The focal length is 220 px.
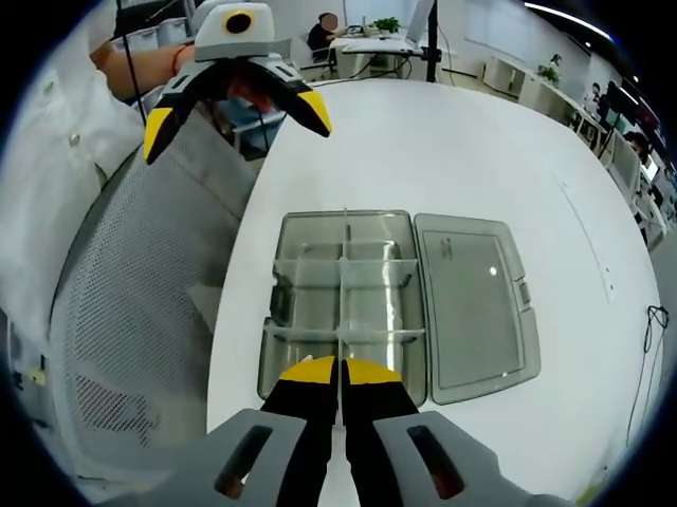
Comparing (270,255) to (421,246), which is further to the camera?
(270,255)

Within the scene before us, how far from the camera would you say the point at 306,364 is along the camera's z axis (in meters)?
0.095

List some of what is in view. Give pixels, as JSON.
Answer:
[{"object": "thin clear divider", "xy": [339, 306]}]

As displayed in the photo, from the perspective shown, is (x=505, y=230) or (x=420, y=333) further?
(x=505, y=230)

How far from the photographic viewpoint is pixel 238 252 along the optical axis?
0.240 m

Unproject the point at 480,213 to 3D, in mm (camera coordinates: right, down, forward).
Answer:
(178, -56, 238)

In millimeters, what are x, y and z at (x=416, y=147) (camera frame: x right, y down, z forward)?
(123, -178, 312)

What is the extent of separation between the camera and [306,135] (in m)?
0.355

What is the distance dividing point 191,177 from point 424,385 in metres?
0.329

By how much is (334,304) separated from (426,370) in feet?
0.331

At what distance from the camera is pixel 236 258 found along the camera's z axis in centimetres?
23.7

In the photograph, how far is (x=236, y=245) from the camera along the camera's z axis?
245 mm

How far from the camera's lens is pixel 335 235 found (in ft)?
0.719

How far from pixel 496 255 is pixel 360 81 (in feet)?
2.053

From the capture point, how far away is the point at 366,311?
195mm

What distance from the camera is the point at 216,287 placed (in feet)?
0.832

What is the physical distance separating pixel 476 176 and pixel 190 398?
0.464 meters

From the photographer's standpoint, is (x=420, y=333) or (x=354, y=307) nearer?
(x=420, y=333)
